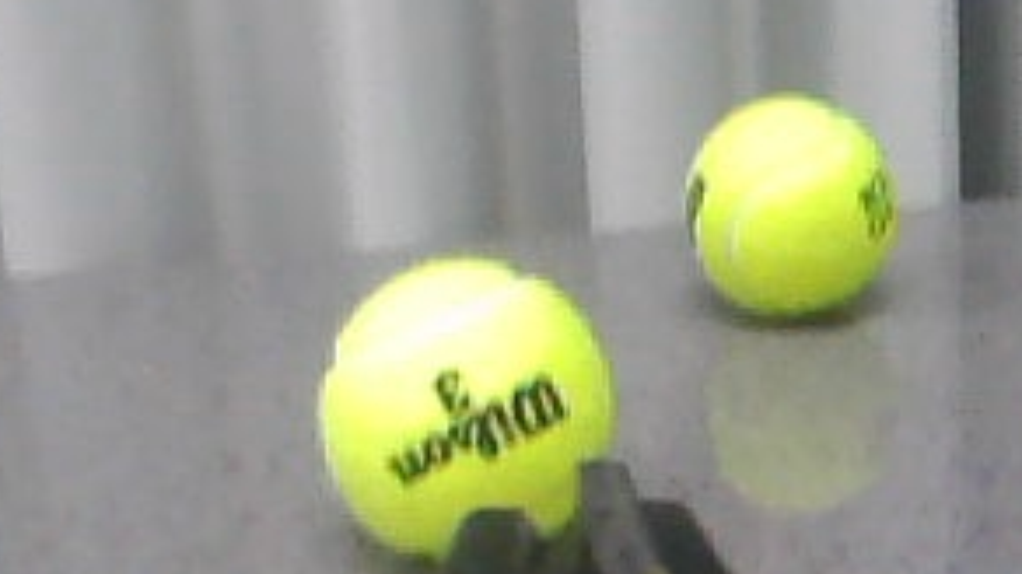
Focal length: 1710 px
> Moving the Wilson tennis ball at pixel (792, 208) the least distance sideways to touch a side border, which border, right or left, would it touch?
right
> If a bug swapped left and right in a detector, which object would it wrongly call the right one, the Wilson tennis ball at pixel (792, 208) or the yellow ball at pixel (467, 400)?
the yellow ball
